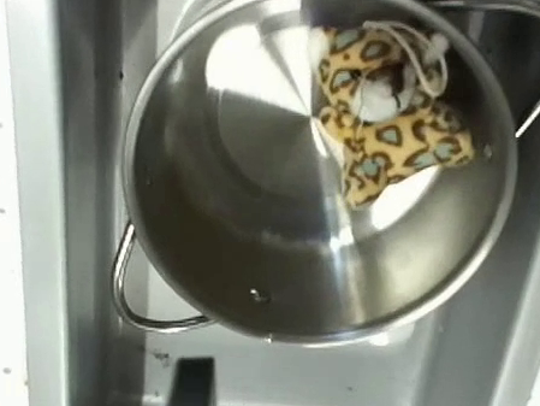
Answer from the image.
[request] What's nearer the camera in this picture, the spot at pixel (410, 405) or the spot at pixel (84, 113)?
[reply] spot at pixel (84, 113)
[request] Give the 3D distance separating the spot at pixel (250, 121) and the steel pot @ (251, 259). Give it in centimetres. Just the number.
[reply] 4.9
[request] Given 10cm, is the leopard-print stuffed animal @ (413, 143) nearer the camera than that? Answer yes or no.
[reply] no
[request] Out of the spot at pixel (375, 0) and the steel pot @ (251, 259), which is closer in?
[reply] spot at pixel (375, 0)
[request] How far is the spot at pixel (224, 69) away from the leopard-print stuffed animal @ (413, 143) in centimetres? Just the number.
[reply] 6.5
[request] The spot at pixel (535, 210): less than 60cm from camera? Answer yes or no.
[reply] yes
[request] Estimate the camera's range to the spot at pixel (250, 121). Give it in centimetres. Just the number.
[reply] 29.4
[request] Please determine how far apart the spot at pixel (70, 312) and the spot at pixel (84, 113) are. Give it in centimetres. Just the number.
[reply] 6.6
